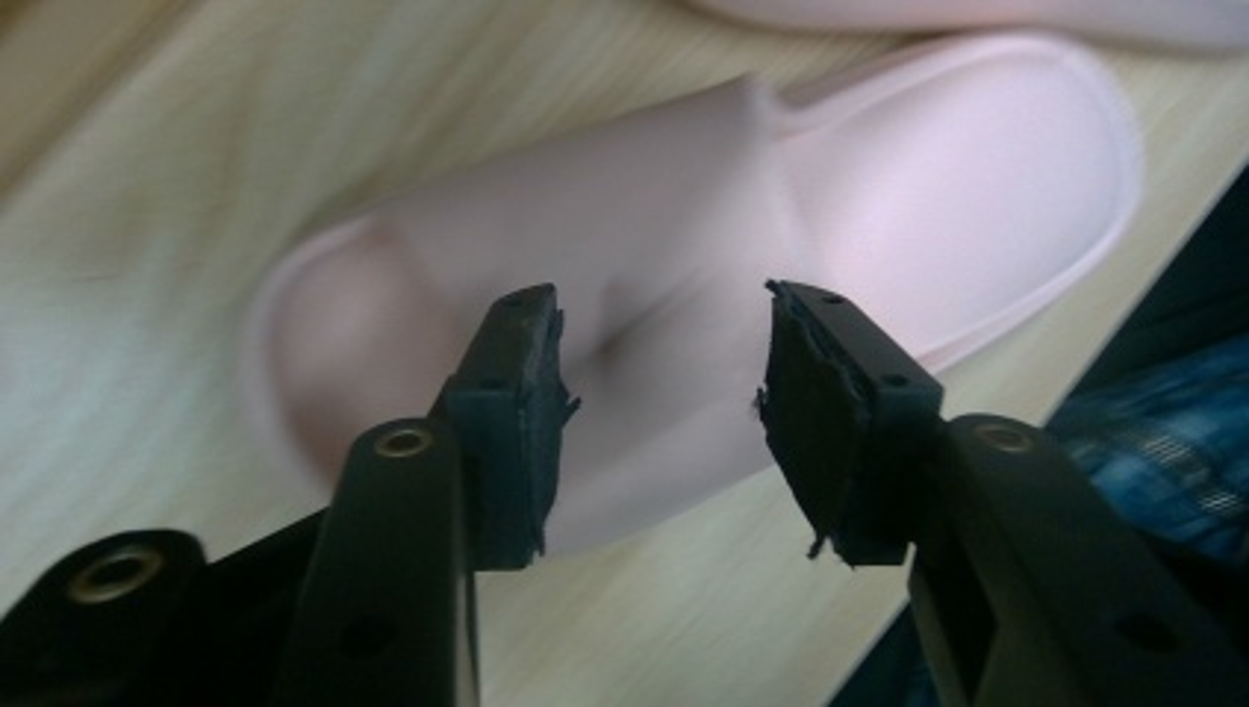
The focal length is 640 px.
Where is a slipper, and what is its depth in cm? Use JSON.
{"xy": [920, 184], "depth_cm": 20.5}
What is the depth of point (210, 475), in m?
0.176
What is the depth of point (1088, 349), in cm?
22.0
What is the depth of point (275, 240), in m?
0.176
